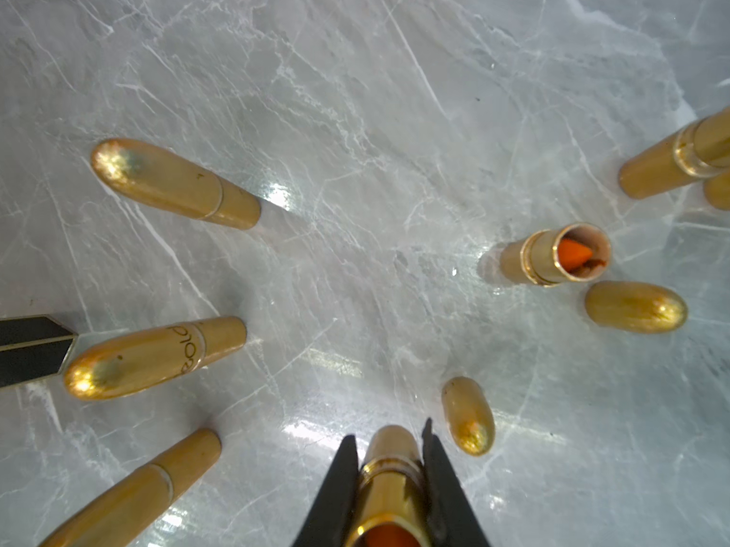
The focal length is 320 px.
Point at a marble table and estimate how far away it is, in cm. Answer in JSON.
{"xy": [390, 138], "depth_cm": 15.8}
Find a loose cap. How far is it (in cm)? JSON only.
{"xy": [469, 415], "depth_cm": 12.0}
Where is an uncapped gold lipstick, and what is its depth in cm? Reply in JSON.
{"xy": [390, 489], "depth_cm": 7.1}
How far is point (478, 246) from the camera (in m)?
0.15
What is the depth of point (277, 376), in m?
0.16
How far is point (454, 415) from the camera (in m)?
0.13
